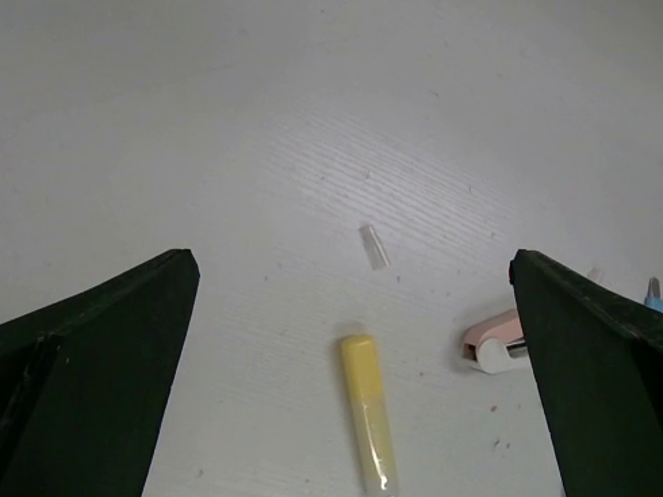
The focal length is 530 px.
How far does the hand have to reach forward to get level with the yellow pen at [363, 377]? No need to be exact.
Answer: 0.05 m
